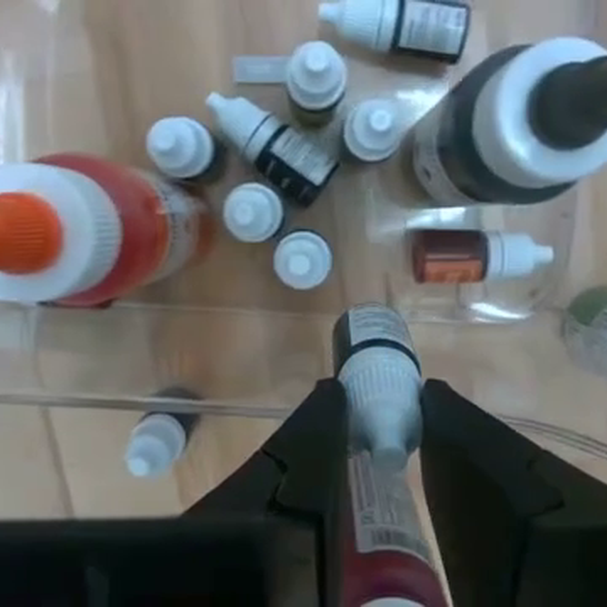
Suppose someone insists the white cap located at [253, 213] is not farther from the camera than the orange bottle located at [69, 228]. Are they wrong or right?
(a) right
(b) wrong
b

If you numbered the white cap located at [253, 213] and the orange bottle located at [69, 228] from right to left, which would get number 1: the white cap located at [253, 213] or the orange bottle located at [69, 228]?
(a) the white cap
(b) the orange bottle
a

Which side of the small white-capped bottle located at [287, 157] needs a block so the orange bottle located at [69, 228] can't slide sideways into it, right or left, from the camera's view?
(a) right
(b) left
b

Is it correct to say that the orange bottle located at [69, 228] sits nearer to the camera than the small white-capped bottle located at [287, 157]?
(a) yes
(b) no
a

